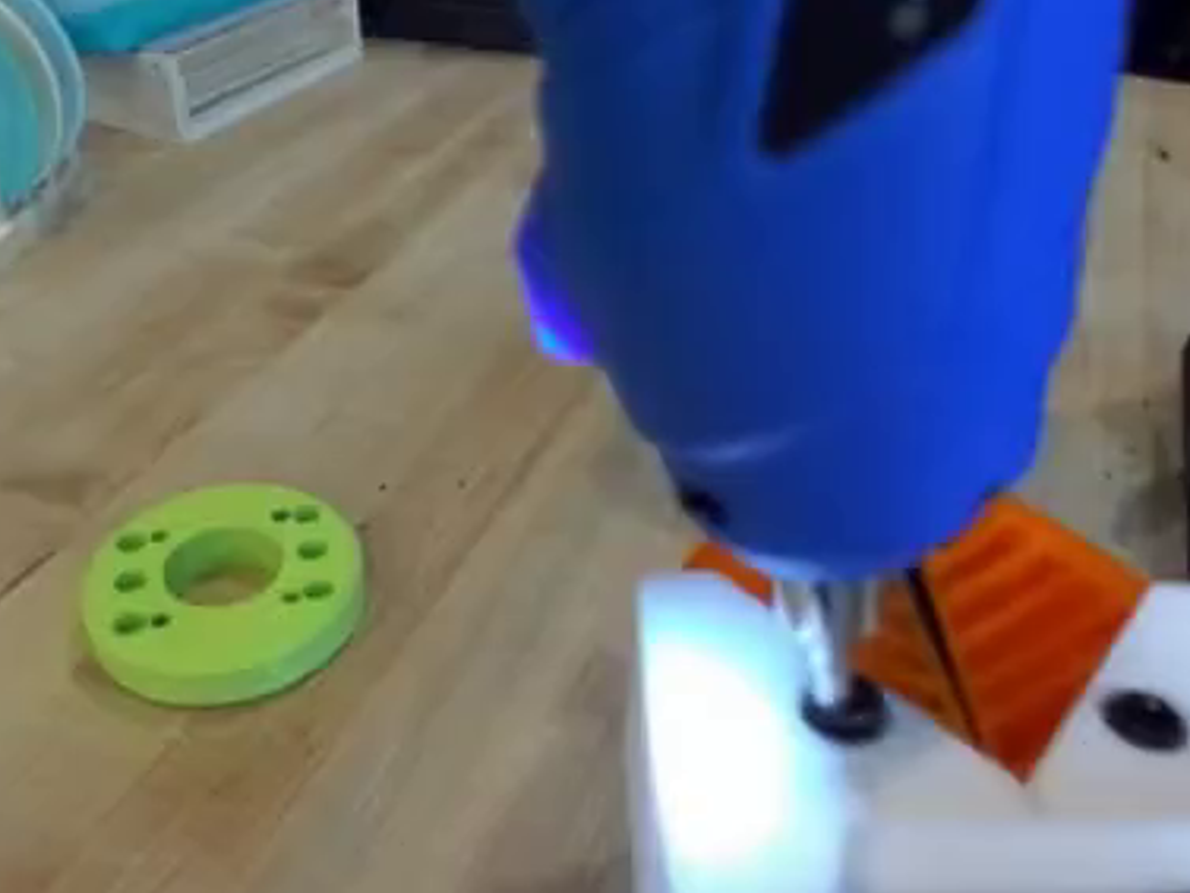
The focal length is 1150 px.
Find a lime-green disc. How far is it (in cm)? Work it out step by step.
Pixel: (222, 591)
Endpoints: (83, 596), (364, 596)
Size in the image = 364 - 83 = 281 px
Real size ≈ 8.9 cm
Depth = focal length × real size / size in the image = 1150 × 8.9 / 281 = 36.4 cm
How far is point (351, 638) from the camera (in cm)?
38.4
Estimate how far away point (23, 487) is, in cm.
44.1
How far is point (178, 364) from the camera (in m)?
0.510
